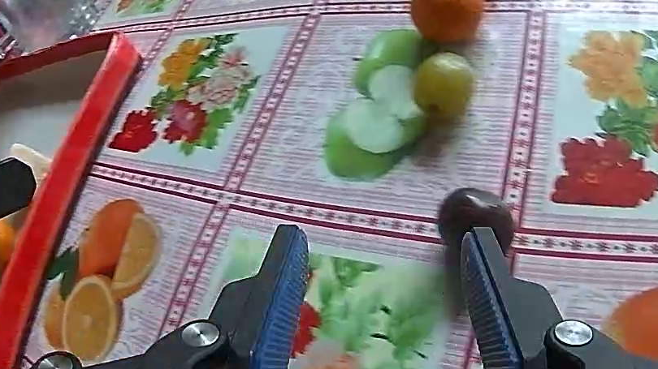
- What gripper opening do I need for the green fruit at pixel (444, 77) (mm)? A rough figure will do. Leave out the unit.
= 24
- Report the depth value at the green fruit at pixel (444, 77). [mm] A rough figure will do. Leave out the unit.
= 196
